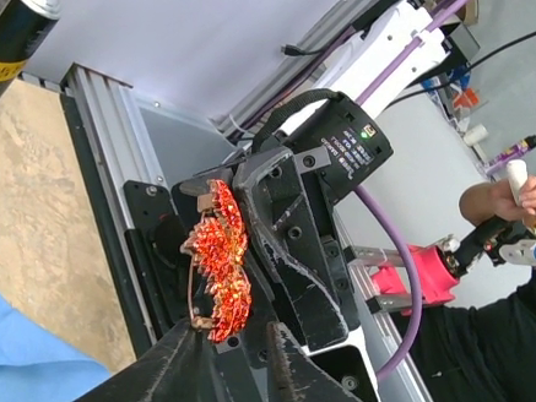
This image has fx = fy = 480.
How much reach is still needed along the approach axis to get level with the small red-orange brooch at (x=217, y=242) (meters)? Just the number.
0.006
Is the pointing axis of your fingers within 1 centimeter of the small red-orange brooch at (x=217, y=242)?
nope
